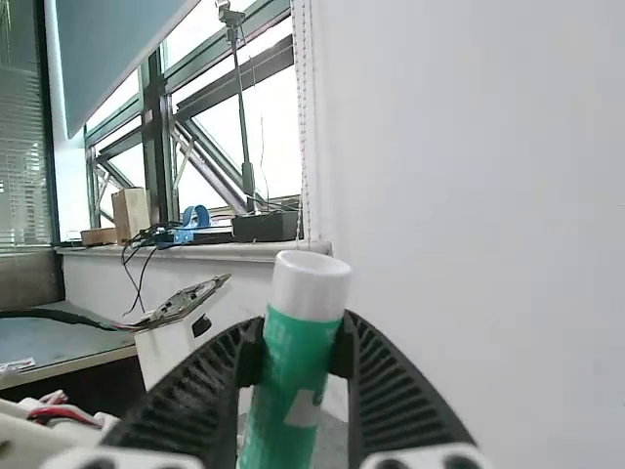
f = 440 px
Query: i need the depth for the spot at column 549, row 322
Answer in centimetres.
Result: 42.5 centimetres
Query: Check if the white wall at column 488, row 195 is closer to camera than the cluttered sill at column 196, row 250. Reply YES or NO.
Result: YES
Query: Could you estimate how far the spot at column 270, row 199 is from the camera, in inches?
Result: 40.0 inches
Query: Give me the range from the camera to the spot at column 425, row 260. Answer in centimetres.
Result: 52.9 centimetres
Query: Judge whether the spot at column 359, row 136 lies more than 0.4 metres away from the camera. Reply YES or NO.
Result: YES
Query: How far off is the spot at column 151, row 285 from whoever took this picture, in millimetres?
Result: 1222 millimetres
